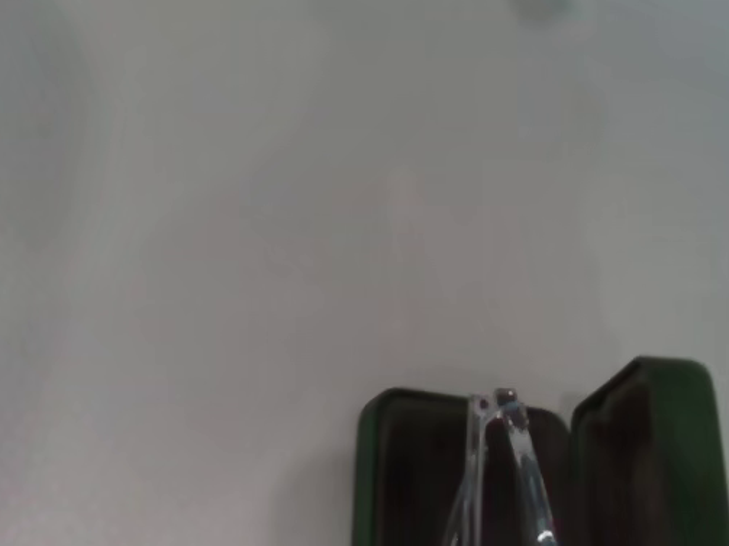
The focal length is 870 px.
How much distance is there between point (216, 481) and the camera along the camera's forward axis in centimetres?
23.3

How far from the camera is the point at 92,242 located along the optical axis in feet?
0.804

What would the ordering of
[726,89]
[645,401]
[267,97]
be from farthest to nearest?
1. [726,89]
2. [267,97]
3. [645,401]

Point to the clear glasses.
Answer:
[539,507]

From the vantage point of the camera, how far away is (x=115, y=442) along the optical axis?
0.746ft

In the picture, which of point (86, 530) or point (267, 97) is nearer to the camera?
point (86, 530)

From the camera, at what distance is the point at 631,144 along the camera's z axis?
0.342 m

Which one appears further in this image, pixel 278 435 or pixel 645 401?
pixel 278 435

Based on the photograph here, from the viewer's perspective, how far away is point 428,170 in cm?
30.0

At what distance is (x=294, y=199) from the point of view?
0.276 metres

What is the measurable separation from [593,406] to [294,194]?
0.360 feet

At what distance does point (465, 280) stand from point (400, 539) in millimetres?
90

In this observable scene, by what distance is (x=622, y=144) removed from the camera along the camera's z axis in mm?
340

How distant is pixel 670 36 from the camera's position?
1.238 ft

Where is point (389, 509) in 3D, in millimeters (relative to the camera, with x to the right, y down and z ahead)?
(7, 64, 238)

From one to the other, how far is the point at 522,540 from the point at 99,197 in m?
0.154

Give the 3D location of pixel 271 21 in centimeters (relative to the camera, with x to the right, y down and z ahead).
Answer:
(-3.2, -8.6, 30.0)

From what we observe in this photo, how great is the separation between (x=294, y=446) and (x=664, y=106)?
21.4cm
